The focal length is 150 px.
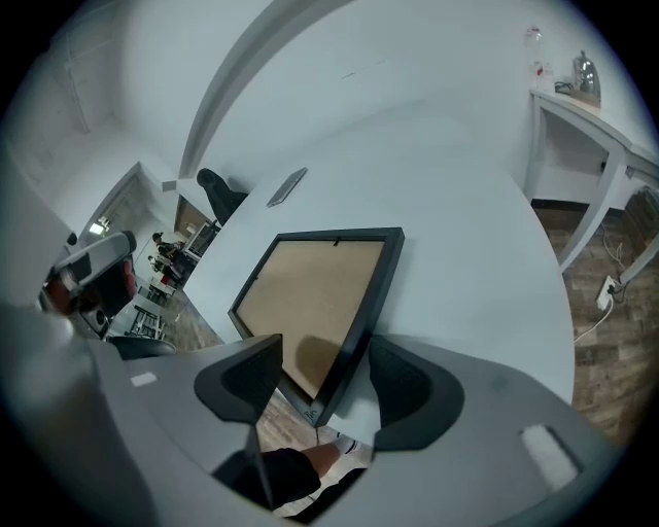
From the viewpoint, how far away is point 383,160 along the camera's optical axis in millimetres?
254

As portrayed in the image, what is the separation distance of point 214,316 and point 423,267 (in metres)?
0.36

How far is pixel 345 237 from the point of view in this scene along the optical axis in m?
0.17

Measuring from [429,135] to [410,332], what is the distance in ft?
1.20

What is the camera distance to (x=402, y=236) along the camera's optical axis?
0.13 m

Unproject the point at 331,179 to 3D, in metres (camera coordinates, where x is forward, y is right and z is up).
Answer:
(0.315, 0.005, 0.178)

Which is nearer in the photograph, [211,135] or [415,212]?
[415,212]

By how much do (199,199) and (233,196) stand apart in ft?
3.81

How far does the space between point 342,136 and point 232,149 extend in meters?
1.29

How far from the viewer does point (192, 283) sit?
52.2 centimetres

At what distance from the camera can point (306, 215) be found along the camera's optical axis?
276 millimetres

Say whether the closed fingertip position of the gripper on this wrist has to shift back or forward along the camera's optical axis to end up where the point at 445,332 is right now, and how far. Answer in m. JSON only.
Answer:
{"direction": "back", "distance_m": 0.023}

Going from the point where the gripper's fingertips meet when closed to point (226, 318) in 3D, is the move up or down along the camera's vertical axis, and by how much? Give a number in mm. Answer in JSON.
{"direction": "down", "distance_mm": 49}

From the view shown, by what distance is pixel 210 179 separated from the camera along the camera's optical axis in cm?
121.3

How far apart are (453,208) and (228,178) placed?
7.086 ft

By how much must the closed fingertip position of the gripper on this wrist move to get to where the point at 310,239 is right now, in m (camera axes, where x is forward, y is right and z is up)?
(0.100, -0.018, 0.082)

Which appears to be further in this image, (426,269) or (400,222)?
(400,222)

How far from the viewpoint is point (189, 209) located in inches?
112.29

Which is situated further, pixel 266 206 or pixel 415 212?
pixel 266 206

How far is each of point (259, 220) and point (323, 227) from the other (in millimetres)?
271

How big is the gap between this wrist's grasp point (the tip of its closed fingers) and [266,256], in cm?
13.1

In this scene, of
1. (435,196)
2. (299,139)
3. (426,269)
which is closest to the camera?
(426,269)

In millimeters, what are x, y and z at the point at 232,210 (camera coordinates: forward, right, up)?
(1444, -1030, 534)

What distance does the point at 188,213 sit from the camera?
305.2 centimetres

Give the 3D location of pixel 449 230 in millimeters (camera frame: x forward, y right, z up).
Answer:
(121, 112, 28)

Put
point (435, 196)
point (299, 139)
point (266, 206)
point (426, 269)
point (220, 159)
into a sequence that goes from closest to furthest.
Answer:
point (426, 269), point (435, 196), point (266, 206), point (299, 139), point (220, 159)

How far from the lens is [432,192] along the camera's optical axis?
0.505 ft
